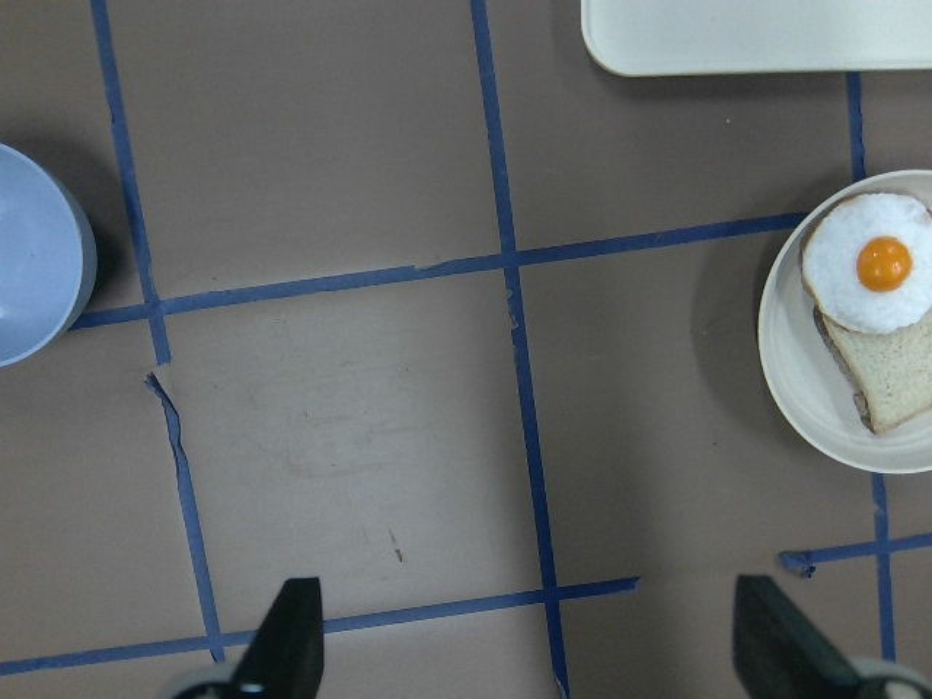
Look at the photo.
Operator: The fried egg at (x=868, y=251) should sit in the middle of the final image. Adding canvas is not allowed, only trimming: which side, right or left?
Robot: Left.
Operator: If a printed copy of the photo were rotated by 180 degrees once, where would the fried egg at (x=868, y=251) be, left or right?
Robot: Left.
